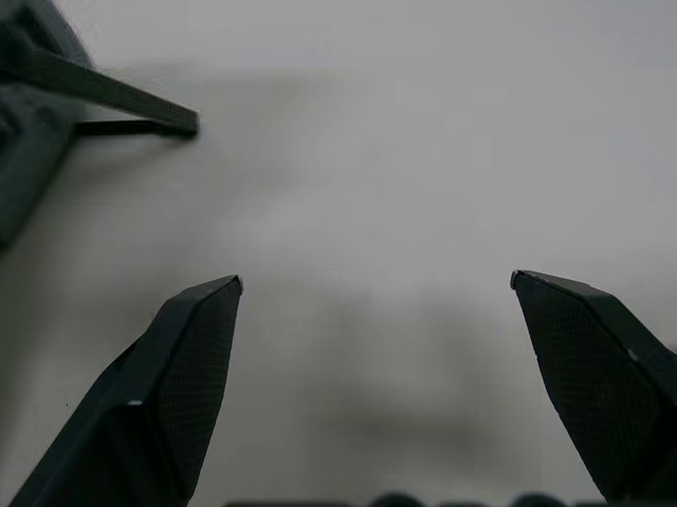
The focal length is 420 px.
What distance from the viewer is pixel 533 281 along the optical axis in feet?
0.31

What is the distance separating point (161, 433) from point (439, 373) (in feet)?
0.28

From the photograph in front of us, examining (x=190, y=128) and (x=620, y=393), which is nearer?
(x=620, y=393)

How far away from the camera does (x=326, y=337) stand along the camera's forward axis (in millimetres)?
135

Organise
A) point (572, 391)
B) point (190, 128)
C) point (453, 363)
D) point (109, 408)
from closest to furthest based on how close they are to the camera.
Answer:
1. point (109, 408)
2. point (572, 391)
3. point (453, 363)
4. point (190, 128)

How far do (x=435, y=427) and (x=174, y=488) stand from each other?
0.246 ft

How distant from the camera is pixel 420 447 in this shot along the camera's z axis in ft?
0.38

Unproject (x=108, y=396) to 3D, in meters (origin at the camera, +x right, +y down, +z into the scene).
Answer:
(-0.032, 0.020, 0.058)

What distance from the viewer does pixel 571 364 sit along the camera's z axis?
7.8 cm

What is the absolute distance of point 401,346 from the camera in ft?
0.43

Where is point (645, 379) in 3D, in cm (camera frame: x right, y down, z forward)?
(4.6, 1.8, 6.0)

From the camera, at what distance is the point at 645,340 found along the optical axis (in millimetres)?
66

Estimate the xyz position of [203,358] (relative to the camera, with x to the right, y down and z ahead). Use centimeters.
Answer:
(-2.4, 1.9, 7.6)

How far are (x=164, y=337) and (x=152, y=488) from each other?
2.4cm

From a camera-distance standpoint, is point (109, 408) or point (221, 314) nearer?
point (109, 408)

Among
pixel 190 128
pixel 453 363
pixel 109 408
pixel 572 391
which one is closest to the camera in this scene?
pixel 109 408

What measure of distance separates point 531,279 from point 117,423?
0.284 feet

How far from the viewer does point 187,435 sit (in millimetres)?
69

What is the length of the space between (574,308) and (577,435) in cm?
2.4

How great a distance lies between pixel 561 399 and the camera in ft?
0.27

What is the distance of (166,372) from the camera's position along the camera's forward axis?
6.2 centimetres
